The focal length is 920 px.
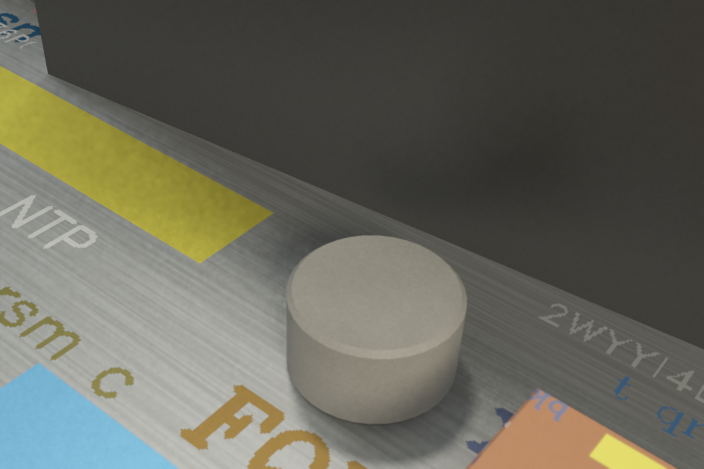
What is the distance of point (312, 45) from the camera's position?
0.259 metres

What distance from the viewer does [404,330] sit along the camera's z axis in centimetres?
20.5

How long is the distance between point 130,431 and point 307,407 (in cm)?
4.1

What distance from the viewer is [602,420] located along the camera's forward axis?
219mm

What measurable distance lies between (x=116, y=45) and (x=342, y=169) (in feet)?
0.299

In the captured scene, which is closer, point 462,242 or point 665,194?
point 665,194

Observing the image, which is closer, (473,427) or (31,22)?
(473,427)

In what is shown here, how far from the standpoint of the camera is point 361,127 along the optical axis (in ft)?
0.869

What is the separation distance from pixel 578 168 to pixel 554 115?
15 millimetres

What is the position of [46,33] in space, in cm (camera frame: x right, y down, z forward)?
(-10.7, -7.0, 32.3)

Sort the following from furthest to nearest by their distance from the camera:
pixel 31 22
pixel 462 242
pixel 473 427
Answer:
pixel 31 22 → pixel 462 242 → pixel 473 427

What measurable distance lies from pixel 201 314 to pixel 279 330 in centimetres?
2.1

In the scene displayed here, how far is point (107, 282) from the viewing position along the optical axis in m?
0.249

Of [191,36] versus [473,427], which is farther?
[191,36]

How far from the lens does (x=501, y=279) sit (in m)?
0.257

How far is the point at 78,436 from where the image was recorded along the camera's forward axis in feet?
0.686

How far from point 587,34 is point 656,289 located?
2.74 inches

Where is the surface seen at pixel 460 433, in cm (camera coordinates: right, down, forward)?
(2.5, 4.6, 21.4)

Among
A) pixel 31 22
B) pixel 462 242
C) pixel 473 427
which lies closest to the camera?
pixel 473 427

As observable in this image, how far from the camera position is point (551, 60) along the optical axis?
220 mm

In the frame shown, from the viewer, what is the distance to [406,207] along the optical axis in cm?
27.1

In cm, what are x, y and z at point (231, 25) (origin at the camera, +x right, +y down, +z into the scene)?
(-3.6, -6.2, 27.2)

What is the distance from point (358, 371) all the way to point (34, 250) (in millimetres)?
109
